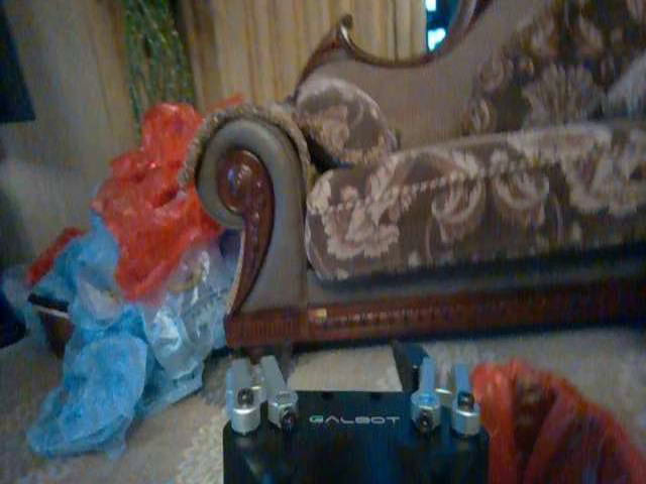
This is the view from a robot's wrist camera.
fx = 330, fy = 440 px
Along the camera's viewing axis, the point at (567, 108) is 129 cm out.
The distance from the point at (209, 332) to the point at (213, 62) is 174 cm.
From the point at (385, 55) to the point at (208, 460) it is 204 cm.
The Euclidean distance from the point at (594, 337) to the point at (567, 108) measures 70 cm.
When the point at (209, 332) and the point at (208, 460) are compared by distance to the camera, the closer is the point at (208, 460).
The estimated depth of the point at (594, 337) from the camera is 100 cm.
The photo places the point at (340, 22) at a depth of 168 cm.
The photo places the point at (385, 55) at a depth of 218 cm.
